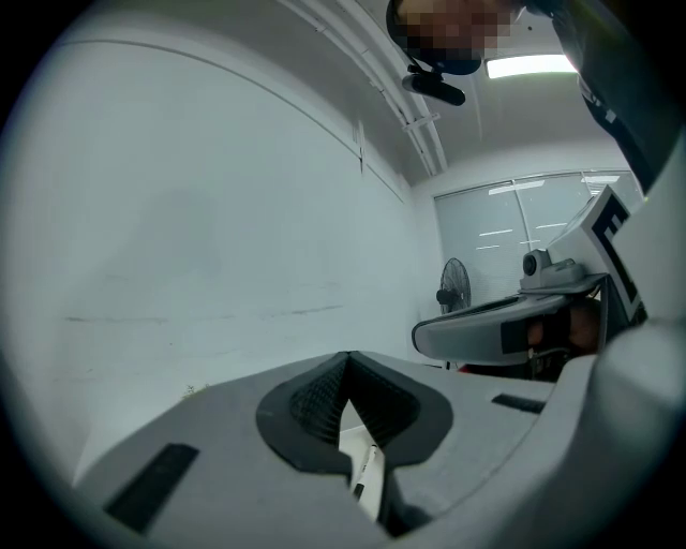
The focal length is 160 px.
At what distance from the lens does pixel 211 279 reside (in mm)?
400

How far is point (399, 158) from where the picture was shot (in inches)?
81.00

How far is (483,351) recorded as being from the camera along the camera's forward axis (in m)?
0.076

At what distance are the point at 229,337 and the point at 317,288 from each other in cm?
39.6

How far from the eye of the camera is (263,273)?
53.1 cm

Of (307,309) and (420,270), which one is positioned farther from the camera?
(420,270)

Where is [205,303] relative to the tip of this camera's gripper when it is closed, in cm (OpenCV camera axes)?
(-41.2, 3.3, 27.0)

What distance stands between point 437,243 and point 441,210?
48.4 cm

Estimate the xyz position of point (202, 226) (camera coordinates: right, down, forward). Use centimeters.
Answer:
(-42.8, -14.2, 38.2)

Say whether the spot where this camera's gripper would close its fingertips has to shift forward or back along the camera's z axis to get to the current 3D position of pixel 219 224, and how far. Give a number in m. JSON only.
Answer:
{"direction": "forward", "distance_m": 0.313}

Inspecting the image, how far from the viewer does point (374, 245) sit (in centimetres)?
114.7

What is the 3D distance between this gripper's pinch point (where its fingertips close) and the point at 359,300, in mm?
849

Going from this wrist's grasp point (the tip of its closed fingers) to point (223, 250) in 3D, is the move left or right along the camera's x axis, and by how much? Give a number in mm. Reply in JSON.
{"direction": "left", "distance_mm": 386}

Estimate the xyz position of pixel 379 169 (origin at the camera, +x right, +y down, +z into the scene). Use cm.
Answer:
(33.5, -100.6, 139.0)

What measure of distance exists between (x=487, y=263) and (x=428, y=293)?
2.713ft

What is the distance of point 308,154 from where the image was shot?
72.5 cm

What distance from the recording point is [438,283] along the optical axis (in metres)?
1.901

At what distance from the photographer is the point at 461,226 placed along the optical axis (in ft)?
5.841

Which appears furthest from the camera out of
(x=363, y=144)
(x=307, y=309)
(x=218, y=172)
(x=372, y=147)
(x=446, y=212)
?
(x=446, y=212)

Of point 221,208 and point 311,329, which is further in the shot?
point 311,329

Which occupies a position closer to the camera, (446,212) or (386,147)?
(386,147)

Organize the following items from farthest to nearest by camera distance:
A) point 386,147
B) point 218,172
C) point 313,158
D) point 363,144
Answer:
point 386,147 → point 363,144 → point 313,158 → point 218,172

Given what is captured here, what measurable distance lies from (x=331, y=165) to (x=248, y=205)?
1.987 feet

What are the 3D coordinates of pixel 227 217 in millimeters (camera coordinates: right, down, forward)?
(-380, -185, 444)

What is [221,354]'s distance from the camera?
1.285 feet

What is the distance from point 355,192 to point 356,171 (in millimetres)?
212

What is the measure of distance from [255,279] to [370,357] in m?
0.523
